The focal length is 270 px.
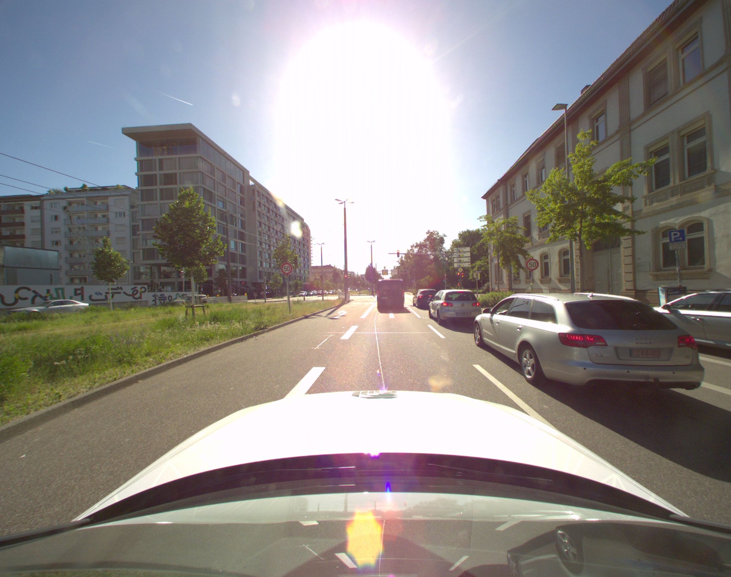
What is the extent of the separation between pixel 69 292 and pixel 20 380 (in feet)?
118

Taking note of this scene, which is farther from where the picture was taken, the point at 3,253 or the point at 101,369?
the point at 3,253

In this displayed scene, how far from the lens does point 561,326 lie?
3.81 m

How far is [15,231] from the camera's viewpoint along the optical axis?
66.1 meters

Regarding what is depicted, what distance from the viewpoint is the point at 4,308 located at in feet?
79.2

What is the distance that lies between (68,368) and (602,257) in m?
22.8

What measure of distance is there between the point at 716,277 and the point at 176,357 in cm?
1789

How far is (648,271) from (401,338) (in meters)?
13.3

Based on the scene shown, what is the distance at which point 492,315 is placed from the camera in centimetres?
646

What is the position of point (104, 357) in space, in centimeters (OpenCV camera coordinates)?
(-544, 143, 558)

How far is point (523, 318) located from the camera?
478cm

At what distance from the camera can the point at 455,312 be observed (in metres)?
10.9

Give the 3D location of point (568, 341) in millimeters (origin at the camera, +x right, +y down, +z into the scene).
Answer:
(2673, 727, 3685)

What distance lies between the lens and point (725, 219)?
9.97 m

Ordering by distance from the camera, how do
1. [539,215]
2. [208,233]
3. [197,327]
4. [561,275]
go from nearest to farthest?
[197,327], [208,233], [539,215], [561,275]

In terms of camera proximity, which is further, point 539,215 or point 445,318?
point 539,215

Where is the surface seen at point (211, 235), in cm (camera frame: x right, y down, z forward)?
(-640, -205, 1100)

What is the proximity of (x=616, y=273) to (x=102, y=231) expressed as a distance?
3501 inches

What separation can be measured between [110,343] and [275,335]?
13.2ft

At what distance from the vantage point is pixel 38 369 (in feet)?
14.8

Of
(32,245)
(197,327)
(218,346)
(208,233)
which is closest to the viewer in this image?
(218,346)

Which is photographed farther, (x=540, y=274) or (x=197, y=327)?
(x=540, y=274)

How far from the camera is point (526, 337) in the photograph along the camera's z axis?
442 cm
